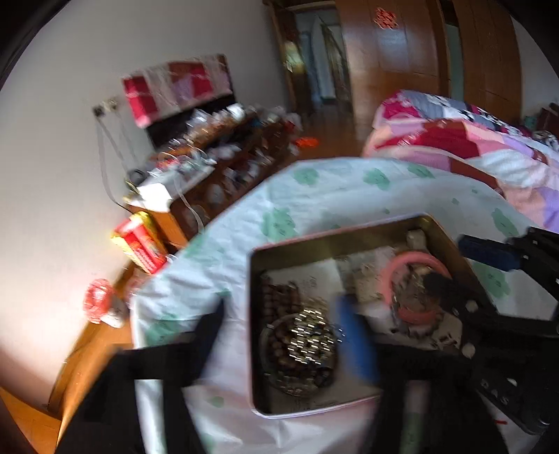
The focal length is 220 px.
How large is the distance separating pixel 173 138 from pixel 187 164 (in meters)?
0.29

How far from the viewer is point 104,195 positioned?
908mm

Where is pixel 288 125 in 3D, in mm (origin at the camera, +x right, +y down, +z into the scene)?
(85, -1367, 2294)

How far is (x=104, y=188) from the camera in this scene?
898mm

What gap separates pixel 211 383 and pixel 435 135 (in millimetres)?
873

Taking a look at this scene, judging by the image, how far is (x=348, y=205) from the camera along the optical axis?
290 millimetres

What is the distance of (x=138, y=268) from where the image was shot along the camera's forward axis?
1099 millimetres

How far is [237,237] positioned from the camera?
28.0 cm

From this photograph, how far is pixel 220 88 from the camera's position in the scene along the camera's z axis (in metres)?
1.33

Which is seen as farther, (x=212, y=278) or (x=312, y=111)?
(x=312, y=111)

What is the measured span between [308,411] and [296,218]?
23.4cm

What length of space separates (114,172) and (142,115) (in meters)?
0.37

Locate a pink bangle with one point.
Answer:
(412, 257)

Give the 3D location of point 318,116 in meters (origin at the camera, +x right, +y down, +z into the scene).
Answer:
(0.637, -2.171, 3.261)

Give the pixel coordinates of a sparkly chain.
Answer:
(304,346)

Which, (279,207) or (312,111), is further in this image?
(312,111)

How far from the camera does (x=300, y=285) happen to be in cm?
21.6

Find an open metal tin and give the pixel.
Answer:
(332,237)

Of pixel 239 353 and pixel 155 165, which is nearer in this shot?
pixel 239 353

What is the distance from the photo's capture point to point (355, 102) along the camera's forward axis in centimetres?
236.5
